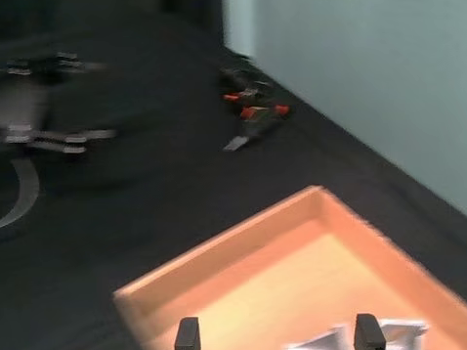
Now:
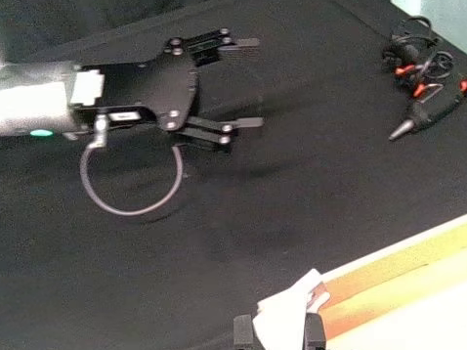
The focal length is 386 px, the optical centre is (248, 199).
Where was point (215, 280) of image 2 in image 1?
[76, 285]
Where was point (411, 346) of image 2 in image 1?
[252, 309]
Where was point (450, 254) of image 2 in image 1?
[277, 236]
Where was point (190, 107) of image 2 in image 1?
[41, 123]
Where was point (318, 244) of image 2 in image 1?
[171, 242]
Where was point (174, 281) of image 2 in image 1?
[33, 292]
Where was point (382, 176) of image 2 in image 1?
[222, 182]
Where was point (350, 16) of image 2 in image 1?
[189, 52]
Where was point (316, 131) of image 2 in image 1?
[164, 148]
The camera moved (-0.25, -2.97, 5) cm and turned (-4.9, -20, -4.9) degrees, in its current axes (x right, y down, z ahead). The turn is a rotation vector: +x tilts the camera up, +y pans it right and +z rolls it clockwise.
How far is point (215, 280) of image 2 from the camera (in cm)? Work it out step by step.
Match in image 1: (76, 285)
Lens distortion: small
With the camera's turn undone = (76, 285) rotated by (4.9, 20, 4.9) degrees = (217, 237)
Shift in y = 237 − 280 = -43 px
Pixels from centre = 237 − 199 = 38 px
Depth = (focal length × move down − pixels from centre × move ahead) / shift = (386 × (-2.97) − 38 × 5) / (-43) = (-1146.42 − 190) / (-43) = -1336.42 / (-43) = 31.1 cm
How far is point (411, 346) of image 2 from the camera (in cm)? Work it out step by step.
Match in image 1: (252, 309)
Lens distortion: small
With the camera's turn undone = (252, 309) rotated by (4.9, 20, 4.9) degrees = (383, 285)
Shift in y = 285 − 346 = -61 px
Pixels from centre = 285 − 199 = 86 px
Depth = (focal length × move down − pixels from centre × move ahead) / shift = (386 × (-2.97) − 86 × 5) / (-61) = (-1146.42 − 430) / (-61) = -1576.42 / (-61) = 25.8 cm
